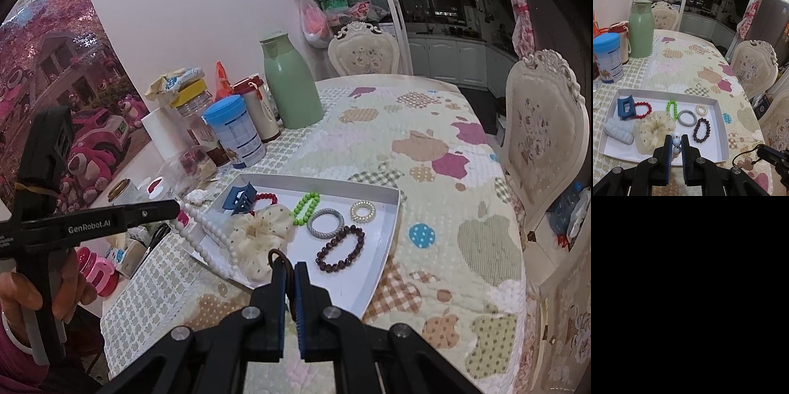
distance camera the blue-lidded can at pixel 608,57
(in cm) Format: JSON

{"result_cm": 28.4}

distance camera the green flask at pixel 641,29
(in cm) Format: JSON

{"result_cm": 40.0}

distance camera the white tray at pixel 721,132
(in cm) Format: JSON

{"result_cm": 33.4}

